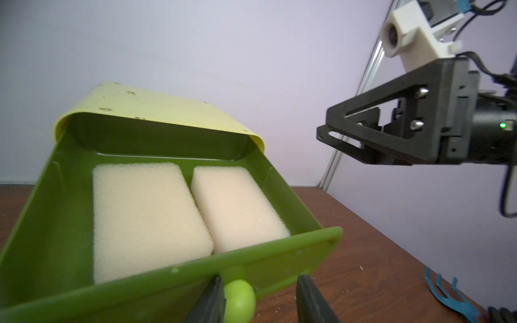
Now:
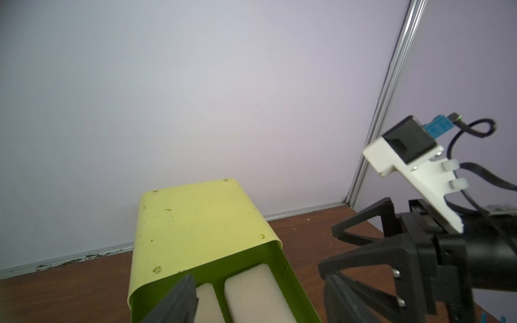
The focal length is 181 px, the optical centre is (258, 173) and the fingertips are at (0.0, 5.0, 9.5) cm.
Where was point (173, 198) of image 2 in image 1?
[139, 91]
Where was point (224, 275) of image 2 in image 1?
[191, 161]
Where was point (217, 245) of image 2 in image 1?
[186, 119]
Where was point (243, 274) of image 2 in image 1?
[218, 168]
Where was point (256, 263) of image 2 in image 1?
[234, 165]
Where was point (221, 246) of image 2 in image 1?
[191, 120]
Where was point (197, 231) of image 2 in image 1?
[164, 108]
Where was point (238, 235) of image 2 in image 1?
[216, 122]
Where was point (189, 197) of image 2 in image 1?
[159, 96]
